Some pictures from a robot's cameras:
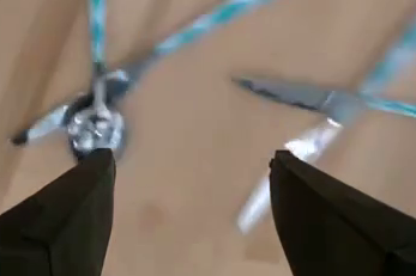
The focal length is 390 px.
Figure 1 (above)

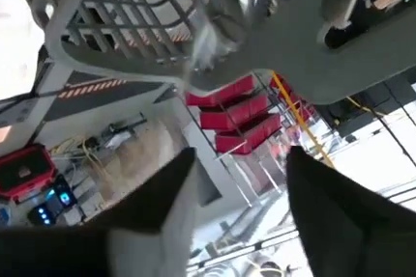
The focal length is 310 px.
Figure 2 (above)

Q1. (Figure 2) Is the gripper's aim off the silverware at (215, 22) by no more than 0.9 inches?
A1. Nope.

